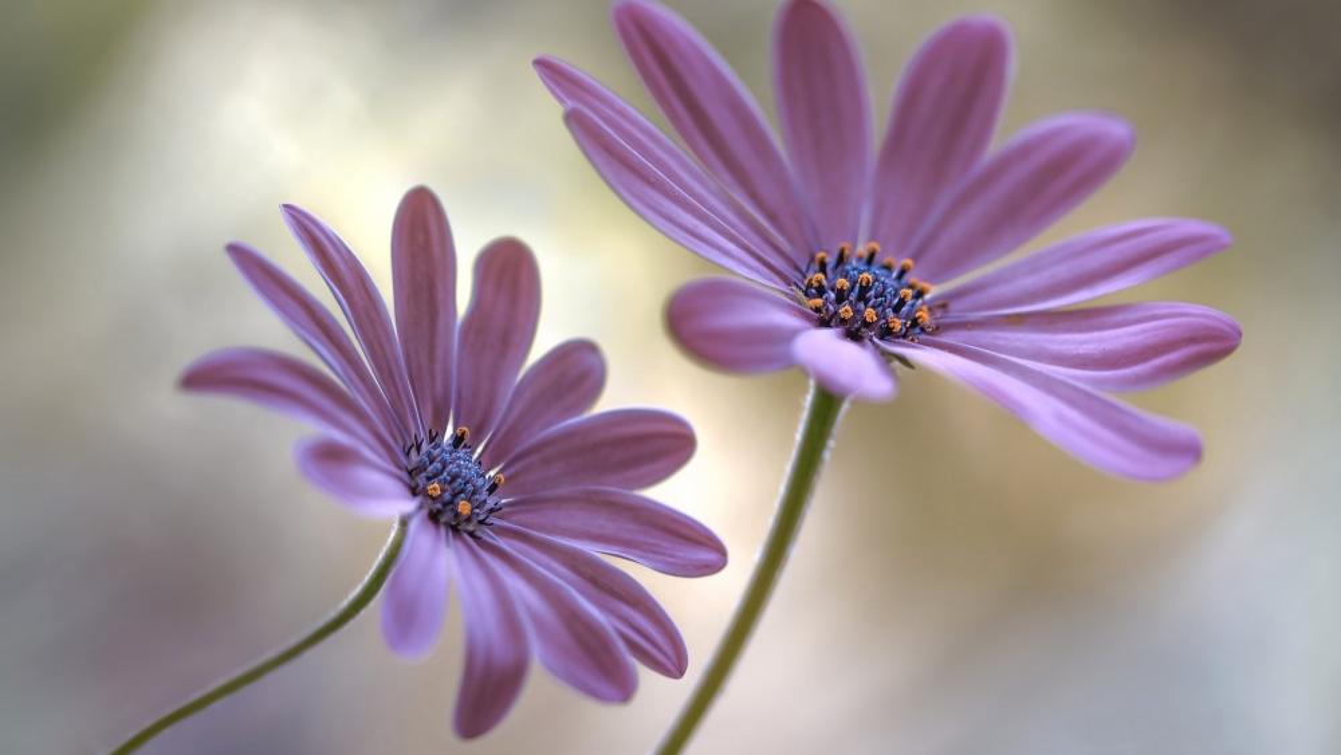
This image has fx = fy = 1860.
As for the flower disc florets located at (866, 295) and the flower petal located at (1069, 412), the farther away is the flower disc florets.
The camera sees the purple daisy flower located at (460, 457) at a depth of 6.7 inches.
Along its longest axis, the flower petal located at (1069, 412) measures 1.0 inches.
